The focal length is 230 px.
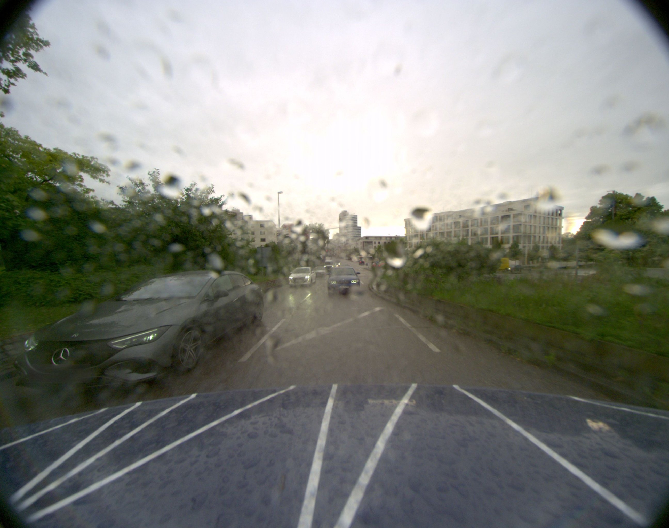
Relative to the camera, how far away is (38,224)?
677 centimetres

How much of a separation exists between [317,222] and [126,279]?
4198 cm

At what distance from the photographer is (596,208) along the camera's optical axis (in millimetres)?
32832

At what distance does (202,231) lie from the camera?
12814 mm

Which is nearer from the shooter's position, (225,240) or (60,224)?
(60,224)

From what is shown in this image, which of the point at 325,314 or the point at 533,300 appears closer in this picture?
the point at 533,300

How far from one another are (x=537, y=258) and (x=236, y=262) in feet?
311

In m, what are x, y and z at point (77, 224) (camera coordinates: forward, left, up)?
(7.42, 8.16, 1.32)

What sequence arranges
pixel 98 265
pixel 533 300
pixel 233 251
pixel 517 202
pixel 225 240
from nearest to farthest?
pixel 533 300 → pixel 98 265 → pixel 225 240 → pixel 233 251 → pixel 517 202

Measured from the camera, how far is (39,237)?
6.79 metres

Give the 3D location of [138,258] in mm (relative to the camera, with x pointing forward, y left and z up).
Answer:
(9942, 8345, 345)

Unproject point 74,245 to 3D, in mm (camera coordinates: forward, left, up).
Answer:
(7225, 8030, 649)

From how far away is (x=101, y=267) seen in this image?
794cm

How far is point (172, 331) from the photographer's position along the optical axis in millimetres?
3283

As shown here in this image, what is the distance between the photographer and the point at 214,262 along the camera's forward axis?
44.0 feet

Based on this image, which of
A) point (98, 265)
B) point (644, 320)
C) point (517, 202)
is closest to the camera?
point (644, 320)

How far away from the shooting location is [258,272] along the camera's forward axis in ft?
72.6

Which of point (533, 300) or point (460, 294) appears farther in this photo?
point (460, 294)

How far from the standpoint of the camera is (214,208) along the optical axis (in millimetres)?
12440

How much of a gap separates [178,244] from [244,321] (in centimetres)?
854

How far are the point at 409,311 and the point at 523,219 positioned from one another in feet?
280

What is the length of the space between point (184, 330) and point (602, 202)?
49226 millimetres

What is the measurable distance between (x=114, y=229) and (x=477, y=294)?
14.9 m
